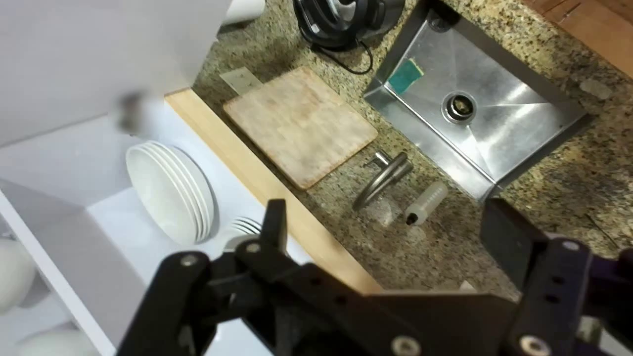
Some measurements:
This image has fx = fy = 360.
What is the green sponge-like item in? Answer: The metal sink
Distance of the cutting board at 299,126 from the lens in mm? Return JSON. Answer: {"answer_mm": 1141}
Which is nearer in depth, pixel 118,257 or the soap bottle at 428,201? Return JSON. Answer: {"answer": "pixel 118,257"}
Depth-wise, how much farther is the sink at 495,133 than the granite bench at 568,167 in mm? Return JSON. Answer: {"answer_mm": 237}
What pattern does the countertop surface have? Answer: Speckled, granite-like
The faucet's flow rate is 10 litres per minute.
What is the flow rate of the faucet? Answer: 10 litres per minute
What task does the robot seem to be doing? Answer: It may be handling or putting away dishes in the white cabinet, though the gripper's exact task isn't clear.
